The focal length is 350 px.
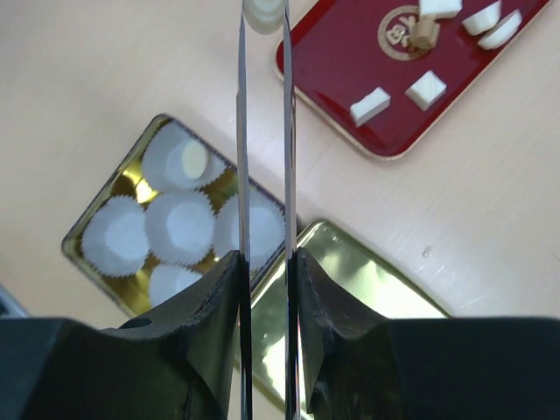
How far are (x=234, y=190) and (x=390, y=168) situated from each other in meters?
0.15

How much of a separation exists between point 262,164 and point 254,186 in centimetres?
2.9

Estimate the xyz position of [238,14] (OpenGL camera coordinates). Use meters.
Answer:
(-0.046, 0.213, -0.368)

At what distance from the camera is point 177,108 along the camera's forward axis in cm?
37.6

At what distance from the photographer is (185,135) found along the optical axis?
34.1 cm

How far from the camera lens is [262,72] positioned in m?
0.36

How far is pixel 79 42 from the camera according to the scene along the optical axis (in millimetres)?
398

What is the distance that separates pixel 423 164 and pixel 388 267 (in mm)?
105

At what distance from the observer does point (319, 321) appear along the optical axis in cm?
7.3

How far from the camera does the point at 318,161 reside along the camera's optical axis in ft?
1.15

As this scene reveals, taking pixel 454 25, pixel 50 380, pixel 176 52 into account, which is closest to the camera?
pixel 50 380

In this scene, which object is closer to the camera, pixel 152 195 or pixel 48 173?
pixel 152 195

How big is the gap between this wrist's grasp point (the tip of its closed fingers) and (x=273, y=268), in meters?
0.20

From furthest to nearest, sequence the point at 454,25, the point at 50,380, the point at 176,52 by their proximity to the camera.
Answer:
the point at 176,52
the point at 454,25
the point at 50,380

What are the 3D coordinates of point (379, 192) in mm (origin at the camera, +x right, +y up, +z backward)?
(96, 20, -340)

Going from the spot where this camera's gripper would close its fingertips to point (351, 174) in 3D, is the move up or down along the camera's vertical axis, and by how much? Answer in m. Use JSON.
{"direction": "up", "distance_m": 0.057}

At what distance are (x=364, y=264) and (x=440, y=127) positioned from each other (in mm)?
152

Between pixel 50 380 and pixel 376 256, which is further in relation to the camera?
pixel 376 256

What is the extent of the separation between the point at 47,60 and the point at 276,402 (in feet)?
1.51

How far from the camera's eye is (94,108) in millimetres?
391

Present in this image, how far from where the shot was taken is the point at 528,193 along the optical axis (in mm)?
318

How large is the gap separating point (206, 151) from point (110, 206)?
0.374 ft

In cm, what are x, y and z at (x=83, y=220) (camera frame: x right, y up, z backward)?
(-19.7, -0.8, -34.1)

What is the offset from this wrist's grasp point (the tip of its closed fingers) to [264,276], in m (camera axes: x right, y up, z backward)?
(-0.011, -0.044, -0.194)

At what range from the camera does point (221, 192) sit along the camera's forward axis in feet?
1.09

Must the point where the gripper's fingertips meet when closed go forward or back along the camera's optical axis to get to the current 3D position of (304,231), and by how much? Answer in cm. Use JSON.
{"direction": "forward", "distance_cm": 19.6}

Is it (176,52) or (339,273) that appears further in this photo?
(176,52)
